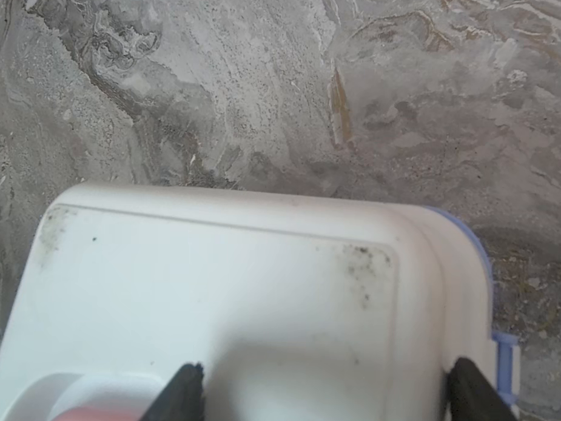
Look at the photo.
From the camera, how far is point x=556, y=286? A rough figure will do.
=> Depth: 0.18 m.
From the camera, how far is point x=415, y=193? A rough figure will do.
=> Depth: 0.22 m.
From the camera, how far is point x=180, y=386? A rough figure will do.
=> Depth: 0.09 m.
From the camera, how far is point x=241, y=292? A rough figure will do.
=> Depth: 0.10 m.
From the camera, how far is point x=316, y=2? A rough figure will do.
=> Depth: 0.27 m.
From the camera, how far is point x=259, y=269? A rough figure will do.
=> Depth: 0.10 m.
